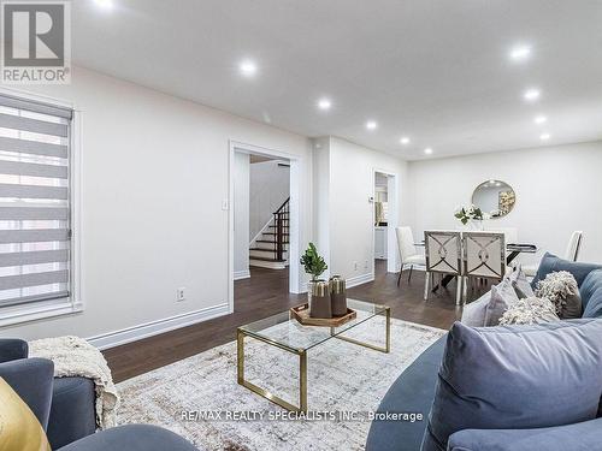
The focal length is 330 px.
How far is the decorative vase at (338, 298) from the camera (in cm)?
242.1
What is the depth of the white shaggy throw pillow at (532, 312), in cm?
122.0
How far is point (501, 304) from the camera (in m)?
1.454
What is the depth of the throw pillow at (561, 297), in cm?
149.7
